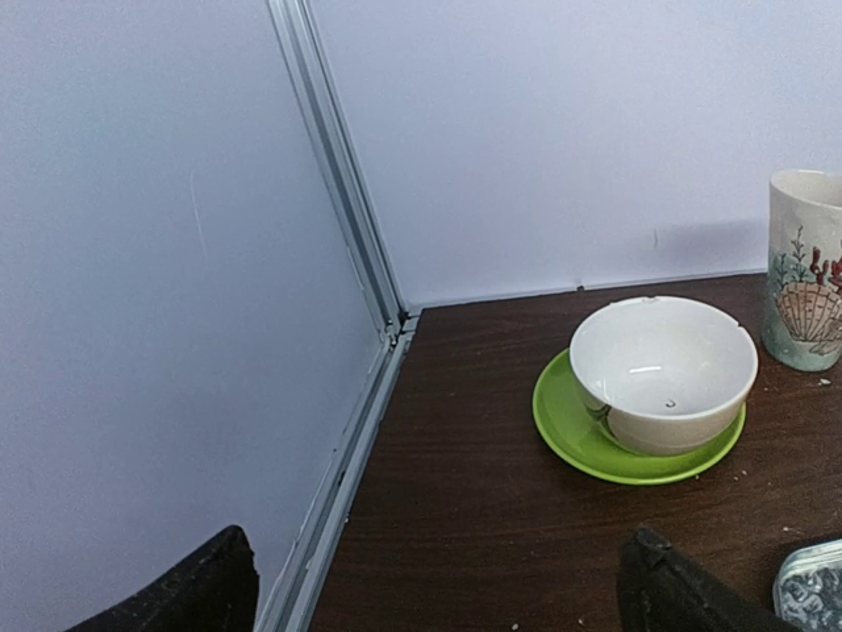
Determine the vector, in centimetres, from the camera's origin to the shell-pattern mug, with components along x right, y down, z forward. [26.8, -1.2, 24.2]
